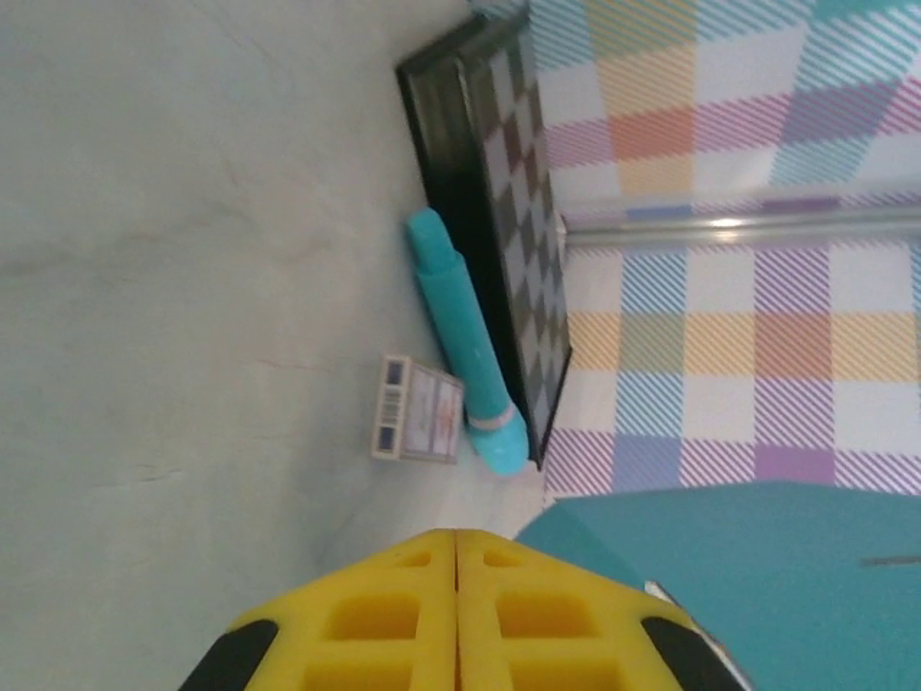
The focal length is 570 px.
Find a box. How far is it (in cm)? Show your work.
Location: (420, 399)
Edge pixels: (413, 458), (425, 368)
Size in the image = sqrt((425 - 413)**2 + (458 - 368)**2) = 91 px
Physical size ~ 5.4 cm
Distance from the camera = focal length * physical size / size in the image = 570 * 5.4 / 91 = 33.8 cm
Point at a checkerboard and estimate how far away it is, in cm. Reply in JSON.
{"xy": [504, 85], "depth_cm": 39.5}
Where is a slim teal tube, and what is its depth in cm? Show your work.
Location: (497, 428)
Edge pixels: (445, 349), (487, 334)
Size in the image = sqrt((487 - 445)**2 + (349 - 334)**2) = 45 px
Physical size ~ 3.1 cm
Distance from the camera = focal length * physical size / size in the image = 570 * 3.1 / 45 = 39.3 cm
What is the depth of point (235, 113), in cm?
21.9
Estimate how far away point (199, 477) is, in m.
0.207
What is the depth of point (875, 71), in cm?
50.7
